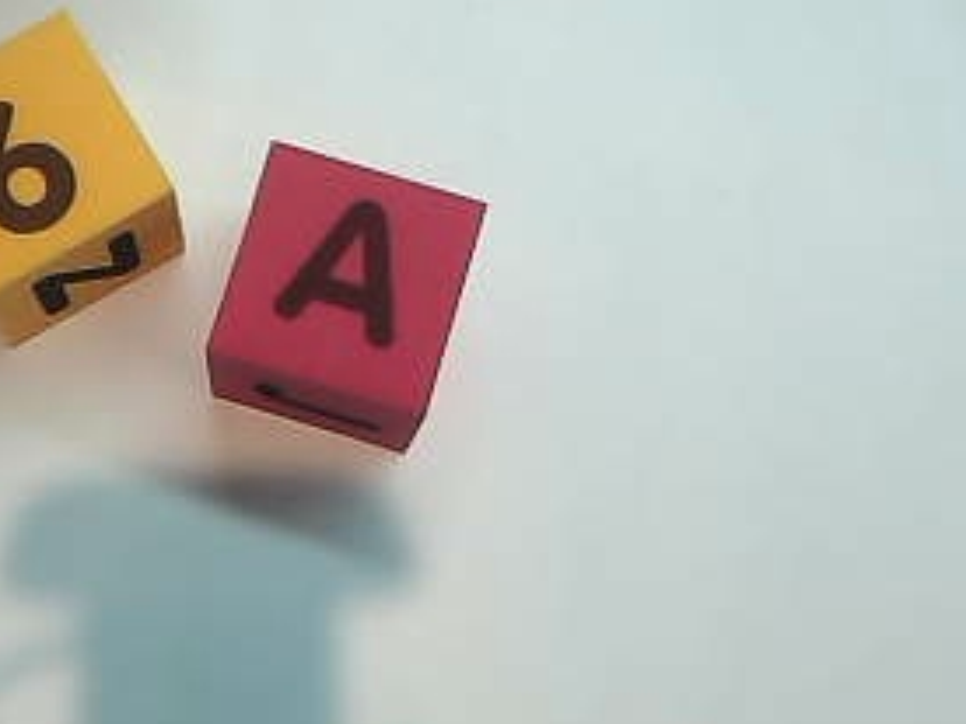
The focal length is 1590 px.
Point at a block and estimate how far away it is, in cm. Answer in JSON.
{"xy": [334, 320], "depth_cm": 34.6}
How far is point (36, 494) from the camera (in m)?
0.387
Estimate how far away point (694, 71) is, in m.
0.415
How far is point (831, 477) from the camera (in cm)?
39.2
